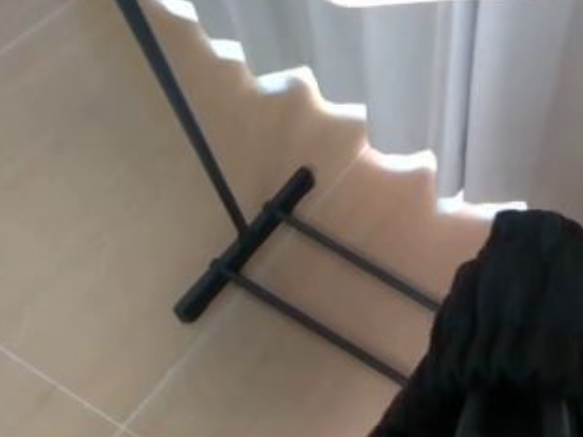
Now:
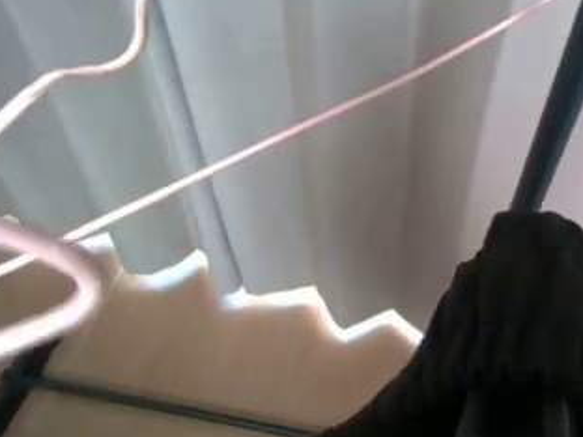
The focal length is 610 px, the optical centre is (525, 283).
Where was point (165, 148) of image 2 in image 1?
[442, 36]
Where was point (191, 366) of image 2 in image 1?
[404, 243]
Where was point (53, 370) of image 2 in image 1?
[300, 211]
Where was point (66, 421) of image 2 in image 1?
[299, 257]
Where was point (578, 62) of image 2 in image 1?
out of view
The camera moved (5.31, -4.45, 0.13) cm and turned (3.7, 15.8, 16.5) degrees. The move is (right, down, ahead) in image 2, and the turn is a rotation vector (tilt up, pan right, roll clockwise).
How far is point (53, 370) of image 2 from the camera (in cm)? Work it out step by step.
Same point in image 1: (300, 211)
Lens distortion: too large to triangulate
Estimated depth ≈ 113.1 cm
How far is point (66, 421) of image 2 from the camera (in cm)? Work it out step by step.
Same point in image 1: (299, 257)
Lens distortion: too large to triangulate
Estimated depth ≈ 109.4 cm
